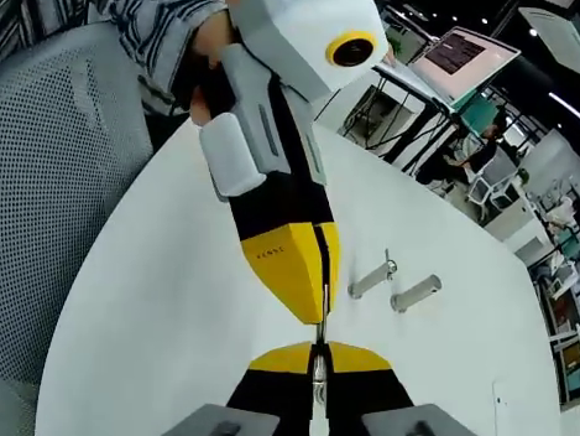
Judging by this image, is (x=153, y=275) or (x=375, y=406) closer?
(x=375, y=406)

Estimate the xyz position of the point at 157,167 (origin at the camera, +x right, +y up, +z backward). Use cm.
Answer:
(-14.6, 5.6, -25.8)

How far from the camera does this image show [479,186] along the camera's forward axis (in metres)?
1.989

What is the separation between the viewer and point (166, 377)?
14.8cm

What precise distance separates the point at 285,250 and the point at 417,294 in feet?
0.747

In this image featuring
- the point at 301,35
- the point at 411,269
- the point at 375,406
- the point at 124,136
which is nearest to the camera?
the point at 375,406

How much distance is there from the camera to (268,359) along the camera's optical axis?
0.089m

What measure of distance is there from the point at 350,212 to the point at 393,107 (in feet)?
7.149

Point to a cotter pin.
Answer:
(320, 366)

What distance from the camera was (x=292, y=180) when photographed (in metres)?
0.112

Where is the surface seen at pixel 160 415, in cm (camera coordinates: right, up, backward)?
(-9.5, -13.7, -12.7)

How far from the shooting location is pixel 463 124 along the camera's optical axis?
133.8 centimetres

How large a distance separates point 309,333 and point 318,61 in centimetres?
21.5

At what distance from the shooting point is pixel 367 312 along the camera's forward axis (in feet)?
0.869

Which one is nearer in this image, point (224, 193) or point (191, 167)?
point (224, 193)

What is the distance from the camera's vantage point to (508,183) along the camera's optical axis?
96.56 inches

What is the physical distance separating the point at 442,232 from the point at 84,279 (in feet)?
1.848

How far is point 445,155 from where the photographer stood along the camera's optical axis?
1881 millimetres
